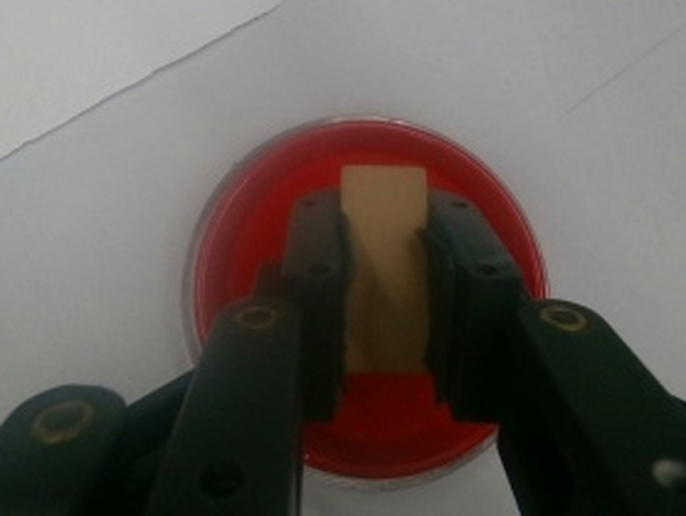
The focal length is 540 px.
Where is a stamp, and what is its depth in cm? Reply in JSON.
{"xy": [381, 258], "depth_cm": 9.2}
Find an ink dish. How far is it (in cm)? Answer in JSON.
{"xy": [235, 230], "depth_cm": 11.3}
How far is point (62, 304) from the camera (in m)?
0.117
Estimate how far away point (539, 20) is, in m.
0.155
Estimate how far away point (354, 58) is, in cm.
14.3
